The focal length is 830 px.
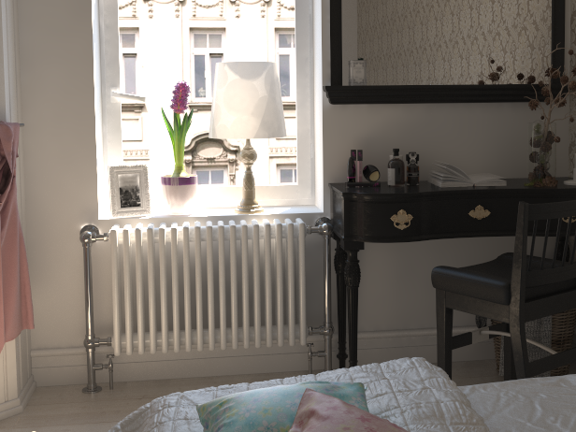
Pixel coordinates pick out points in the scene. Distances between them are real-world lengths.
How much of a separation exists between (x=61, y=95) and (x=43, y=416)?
1.26 m

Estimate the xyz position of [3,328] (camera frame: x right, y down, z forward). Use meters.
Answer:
(-1.04, 0.41, 3.11)

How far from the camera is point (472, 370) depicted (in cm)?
361

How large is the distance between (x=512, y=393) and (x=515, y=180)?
1.75 m

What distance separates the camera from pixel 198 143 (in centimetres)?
374

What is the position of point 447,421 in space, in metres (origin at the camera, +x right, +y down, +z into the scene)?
(0.33, 0.42, 1.70)

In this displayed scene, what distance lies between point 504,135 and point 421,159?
0.40 m

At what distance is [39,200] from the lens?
3453 millimetres

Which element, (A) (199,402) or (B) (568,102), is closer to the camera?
(A) (199,402)

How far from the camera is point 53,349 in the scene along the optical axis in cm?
354

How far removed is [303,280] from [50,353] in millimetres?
1097

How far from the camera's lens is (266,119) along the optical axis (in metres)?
3.45

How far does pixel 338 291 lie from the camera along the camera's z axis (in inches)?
141

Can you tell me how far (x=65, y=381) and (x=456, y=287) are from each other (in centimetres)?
173

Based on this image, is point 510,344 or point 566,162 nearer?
point 510,344

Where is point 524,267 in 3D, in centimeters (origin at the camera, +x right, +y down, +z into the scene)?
(76, 17, 264)

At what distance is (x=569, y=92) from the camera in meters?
3.58

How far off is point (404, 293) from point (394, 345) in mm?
238

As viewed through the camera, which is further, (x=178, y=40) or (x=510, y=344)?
(x=178, y=40)

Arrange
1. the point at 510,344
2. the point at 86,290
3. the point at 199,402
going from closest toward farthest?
the point at 199,402 < the point at 510,344 < the point at 86,290

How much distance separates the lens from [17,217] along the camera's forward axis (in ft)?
10.4

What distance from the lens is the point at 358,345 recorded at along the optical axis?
12.1 ft

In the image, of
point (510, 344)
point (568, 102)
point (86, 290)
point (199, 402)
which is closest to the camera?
point (199, 402)
